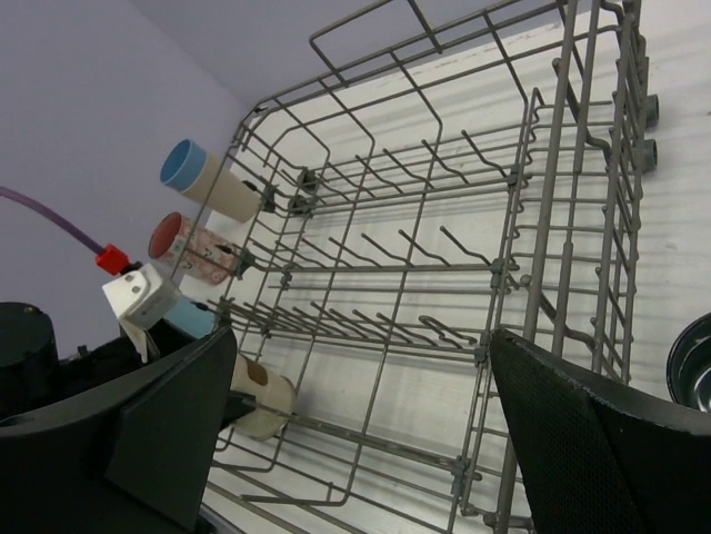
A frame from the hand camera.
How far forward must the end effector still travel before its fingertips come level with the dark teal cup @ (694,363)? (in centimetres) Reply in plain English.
The fingertips would come level with the dark teal cup @ (694,363) after a forward move of 6.4cm.
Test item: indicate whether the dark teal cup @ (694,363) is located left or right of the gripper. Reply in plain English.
With the gripper as reference, the dark teal cup @ (694,363) sits to the right.
